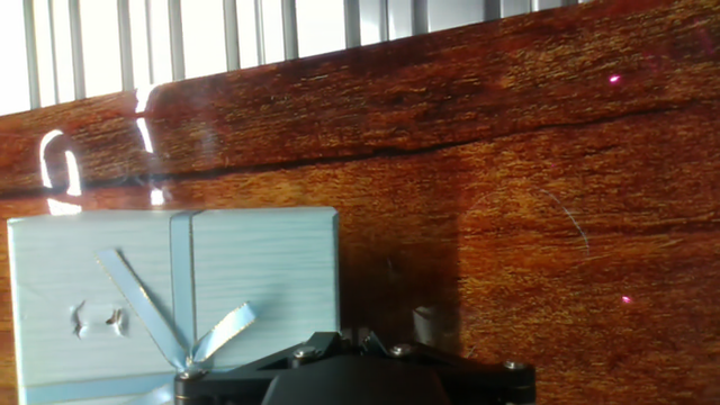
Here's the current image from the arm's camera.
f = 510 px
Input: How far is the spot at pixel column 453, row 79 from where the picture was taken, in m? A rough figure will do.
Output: Approximately 0.29 metres.
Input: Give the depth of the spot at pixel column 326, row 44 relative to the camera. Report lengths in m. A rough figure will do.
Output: I'd estimate 0.31 metres.
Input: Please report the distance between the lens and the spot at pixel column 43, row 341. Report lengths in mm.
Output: Maybe 204 millimetres.
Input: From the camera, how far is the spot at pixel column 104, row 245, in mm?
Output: Approximately 204 millimetres.
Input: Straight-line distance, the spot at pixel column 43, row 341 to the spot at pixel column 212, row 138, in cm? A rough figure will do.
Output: Looks like 16 centimetres.
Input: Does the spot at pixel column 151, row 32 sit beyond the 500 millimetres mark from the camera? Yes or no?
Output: No.
